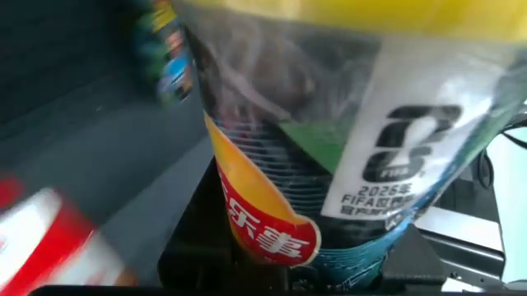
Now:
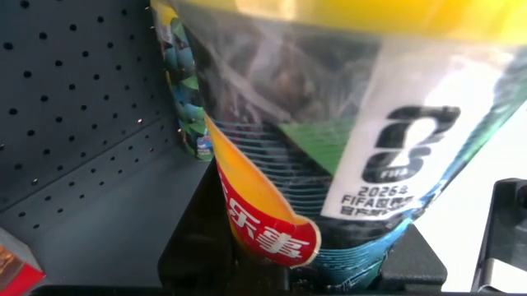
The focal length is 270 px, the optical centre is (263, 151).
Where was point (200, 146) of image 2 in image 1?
[160, 88]
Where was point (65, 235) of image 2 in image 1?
[26, 159]
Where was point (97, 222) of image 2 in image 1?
[58, 150]
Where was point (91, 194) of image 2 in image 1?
[53, 125]
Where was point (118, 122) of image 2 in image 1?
[80, 56]
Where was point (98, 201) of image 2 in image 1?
[59, 133]
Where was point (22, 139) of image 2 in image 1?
out of view
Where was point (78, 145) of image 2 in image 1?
[39, 72]
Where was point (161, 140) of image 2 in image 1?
[124, 83]
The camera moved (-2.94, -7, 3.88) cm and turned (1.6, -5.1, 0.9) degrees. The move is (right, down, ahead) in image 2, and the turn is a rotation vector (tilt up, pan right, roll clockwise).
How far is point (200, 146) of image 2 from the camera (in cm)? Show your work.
Match in image 1: (160, 88)
Lens distortion: small
Corrected for the turn = (160, 88) rotated by (-1.6, 5.1, -0.9) degrees = (186, 99)
Disparity in y = 99 - 146 = -47 px
Pixels from centre = 99 - 151 = -52 px
Depth = (focal length * move down - pixels from centre * move ahead) / disparity = (270 * (-7) - (-52) * 3.88) / (-47) = (-1890 - (-201.76)) / (-47) = -1688.24 / (-47) = 35.9 cm
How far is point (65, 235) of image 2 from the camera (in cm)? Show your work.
Match in image 1: (26, 159)
Lens distortion: small
Corrected for the turn = (26, 159) rotated by (-1.6, 5.1, -0.9) degrees = (65, 169)
Disparity in y = 169 - 235 = -66 px
Pixels from centre = 169 - 151 = 18 px
Depth = (focal length * move down - pixels from centre * move ahead) / disparity = (270 * (-7) - 18 * 3.88) / (-66) = (-1890 - 69.84) / (-66) = -1959.84 / (-66) = 29.7 cm
